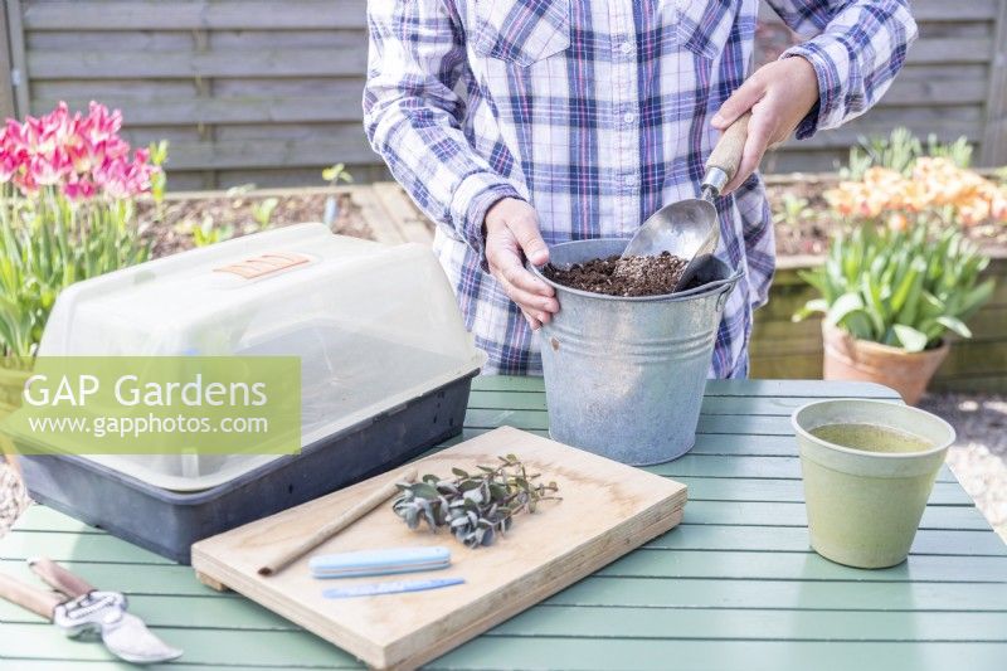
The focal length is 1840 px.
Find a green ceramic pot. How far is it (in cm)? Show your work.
Position in the image: (867, 481)
Endpoints: (856, 567), (877, 400)
Apparent span = √((877 - 856)² + (567 - 400)²) = 168 px
Physical span ≈ 13.8 cm
Distance = focal length × physical span / apparent span = 1840 × 13.8 / 168 = 151.1 cm
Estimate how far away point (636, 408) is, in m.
1.667
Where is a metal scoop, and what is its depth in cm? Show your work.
Position in the image: (694, 213)
Endpoints: (674, 290), (750, 113)
Apparent span = √((750 - 674)² + (290 - 113)²) = 193 px
Physical span ≈ 18.0 cm
Distance = focal length × physical span / apparent span = 1840 × 18.0 / 193 = 171.6 cm
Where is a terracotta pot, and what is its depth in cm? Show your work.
Position in the image: (879, 363)
Endpoints: (825, 351), (933, 375)
Apparent span = √((933 - 825)² + (375 - 351)²) = 111 px
Physical span ≈ 20.1 cm
Distance = focal length × physical span / apparent span = 1840 × 20.1 / 111 = 333.2 cm
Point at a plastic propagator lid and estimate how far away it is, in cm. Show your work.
Position in the image: (277, 311)
Endpoints: (43, 338), (462, 322)
Apparent span = √((462 - 43)² + (338 - 322)²) = 419 px
Physical span ≈ 37.0 cm
Distance = focal length × physical span / apparent span = 1840 × 37.0 / 419 = 162.5 cm
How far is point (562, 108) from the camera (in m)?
1.863
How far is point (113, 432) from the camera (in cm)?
154.2
